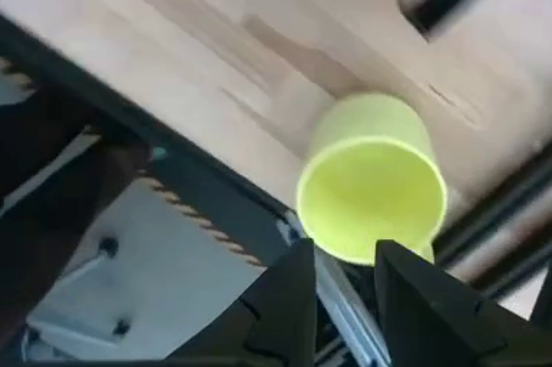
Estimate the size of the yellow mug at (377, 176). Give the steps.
Actual span ~ 10.8 cm
Edges: (354, 261), (398, 101)
Span in pixels = sqrt((398 - 354)**2 + (261 - 101)**2) = 166 px
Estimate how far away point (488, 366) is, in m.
0.058
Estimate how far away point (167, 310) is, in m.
1.654
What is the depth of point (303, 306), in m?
0.073
